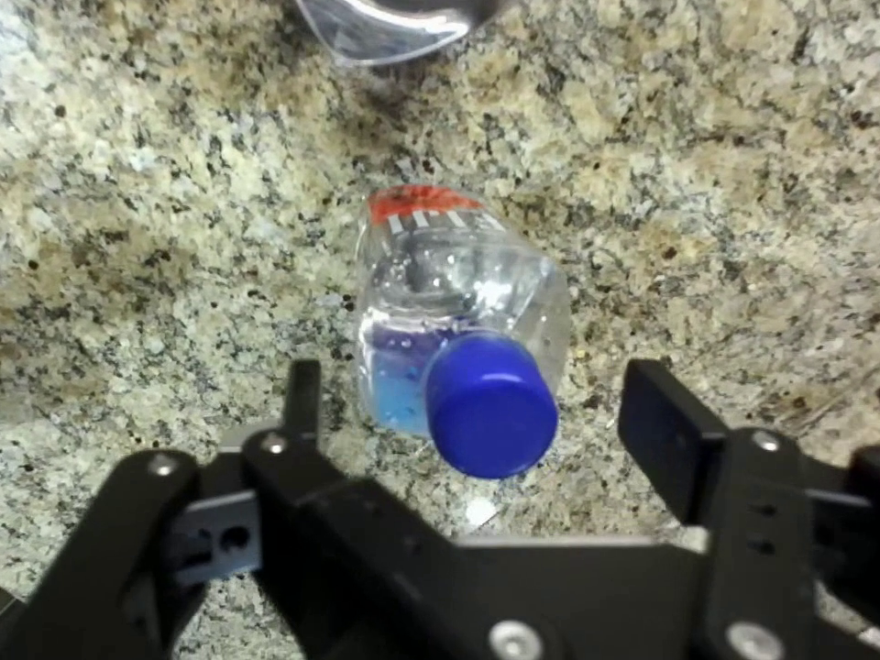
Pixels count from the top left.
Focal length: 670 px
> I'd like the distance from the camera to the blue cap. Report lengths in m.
0.149 metres.
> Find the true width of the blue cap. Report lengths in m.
0.028 metres.
